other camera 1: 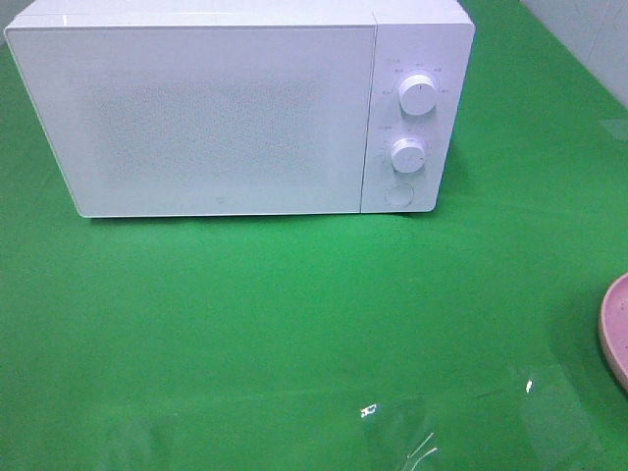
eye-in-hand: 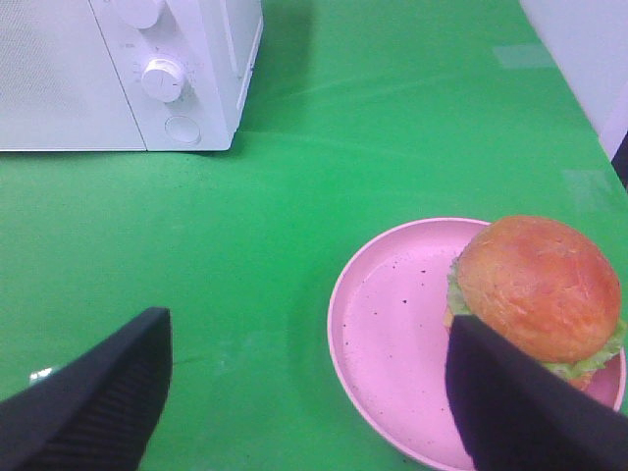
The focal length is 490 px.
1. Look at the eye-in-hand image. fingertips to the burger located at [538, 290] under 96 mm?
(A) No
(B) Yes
A
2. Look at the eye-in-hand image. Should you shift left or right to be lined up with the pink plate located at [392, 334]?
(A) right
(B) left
A
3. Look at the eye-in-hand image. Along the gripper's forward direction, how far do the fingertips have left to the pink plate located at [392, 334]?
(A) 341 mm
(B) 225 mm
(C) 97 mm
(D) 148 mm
B
